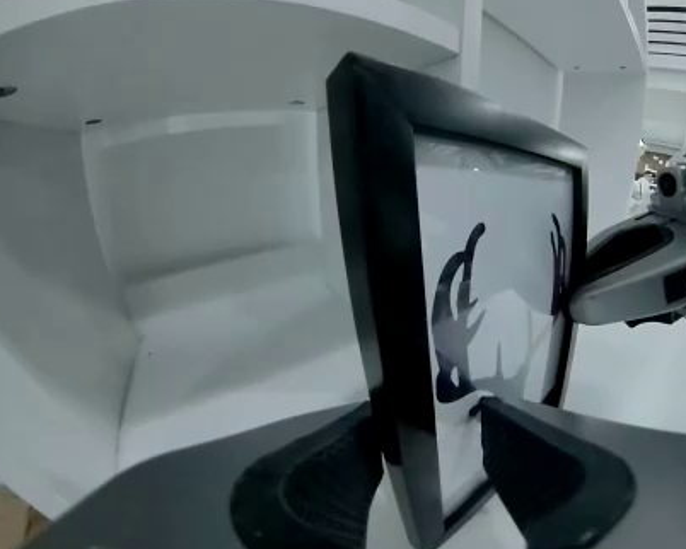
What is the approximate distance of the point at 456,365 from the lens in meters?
0.08

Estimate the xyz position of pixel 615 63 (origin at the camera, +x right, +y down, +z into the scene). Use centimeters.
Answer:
(59.6, -52.9, 27.5)

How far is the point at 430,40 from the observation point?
8.9 cm

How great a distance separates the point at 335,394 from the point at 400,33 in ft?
0.78

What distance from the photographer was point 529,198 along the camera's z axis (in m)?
0.09

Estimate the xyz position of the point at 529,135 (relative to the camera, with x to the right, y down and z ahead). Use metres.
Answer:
(0.072, -0.058, 0.077)

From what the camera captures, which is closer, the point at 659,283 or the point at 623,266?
the point at 659,283

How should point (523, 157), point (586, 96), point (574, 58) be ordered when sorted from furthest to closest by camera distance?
point (586, 96) → point (574, 58) → point (523, 157)

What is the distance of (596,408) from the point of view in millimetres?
136

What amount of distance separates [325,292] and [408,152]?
0.967ft

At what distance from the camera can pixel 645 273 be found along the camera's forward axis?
72mm

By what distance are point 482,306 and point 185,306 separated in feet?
1.07

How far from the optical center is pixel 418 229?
0.07 metres

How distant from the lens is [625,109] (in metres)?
0.32

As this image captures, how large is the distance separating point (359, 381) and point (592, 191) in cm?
77.2

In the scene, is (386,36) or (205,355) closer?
(386,36)

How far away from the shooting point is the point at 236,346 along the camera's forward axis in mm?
269

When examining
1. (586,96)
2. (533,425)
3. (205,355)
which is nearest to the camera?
(533,425)

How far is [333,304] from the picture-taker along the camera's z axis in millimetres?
322

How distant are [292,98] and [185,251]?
20.3 cm

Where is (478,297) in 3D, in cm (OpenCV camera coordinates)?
(4.8, 0.9, 8.4)

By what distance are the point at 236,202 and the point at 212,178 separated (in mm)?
38

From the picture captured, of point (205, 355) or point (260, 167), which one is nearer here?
point (205, 355)
